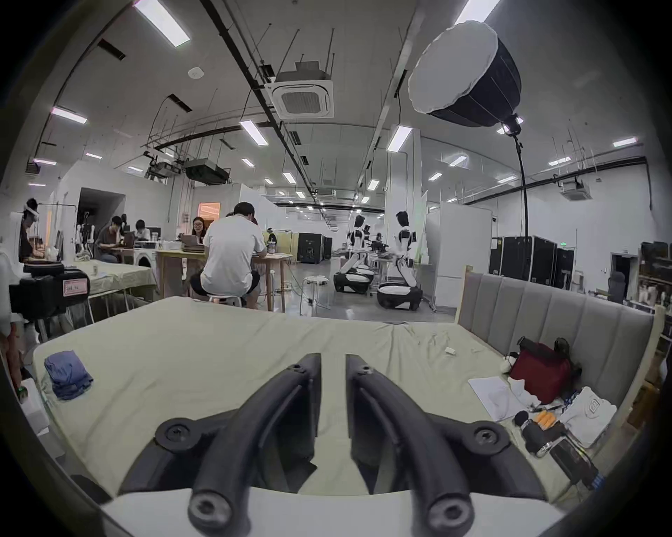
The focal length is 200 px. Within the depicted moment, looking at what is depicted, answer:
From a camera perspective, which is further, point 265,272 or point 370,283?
point 370,283

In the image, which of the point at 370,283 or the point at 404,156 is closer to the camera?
the point at 370,283

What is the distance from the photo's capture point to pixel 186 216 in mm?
6144

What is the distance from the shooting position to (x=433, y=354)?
0.744 metres

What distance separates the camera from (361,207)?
805.4cm

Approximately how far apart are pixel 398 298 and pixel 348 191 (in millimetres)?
6770

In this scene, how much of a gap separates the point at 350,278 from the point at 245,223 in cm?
257.2

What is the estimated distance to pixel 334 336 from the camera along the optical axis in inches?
35.39

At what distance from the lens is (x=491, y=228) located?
8.801 ft

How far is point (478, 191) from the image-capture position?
7015 mm

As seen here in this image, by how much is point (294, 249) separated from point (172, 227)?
16.592ft

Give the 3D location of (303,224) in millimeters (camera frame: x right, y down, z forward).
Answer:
(-1434, -1941, 8522)

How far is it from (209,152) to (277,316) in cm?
822.1

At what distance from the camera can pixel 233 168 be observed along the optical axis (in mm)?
7036

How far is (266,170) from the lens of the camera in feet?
25.651

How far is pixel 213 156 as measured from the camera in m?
6.042

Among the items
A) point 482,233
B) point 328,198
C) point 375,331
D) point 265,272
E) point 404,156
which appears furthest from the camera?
point 328,198

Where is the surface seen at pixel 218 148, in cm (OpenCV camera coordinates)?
(-465.8, -478.4, 610.4)

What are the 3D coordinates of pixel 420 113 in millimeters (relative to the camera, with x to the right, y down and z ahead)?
(2438, -4468, 4241)

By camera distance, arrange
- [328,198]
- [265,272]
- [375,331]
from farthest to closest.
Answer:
[328,198], [265,272], [375,331]

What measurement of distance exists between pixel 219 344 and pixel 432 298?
124.47 inches

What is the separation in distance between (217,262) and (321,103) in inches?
116.52

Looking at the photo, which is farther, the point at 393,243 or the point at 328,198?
the point at 328,198
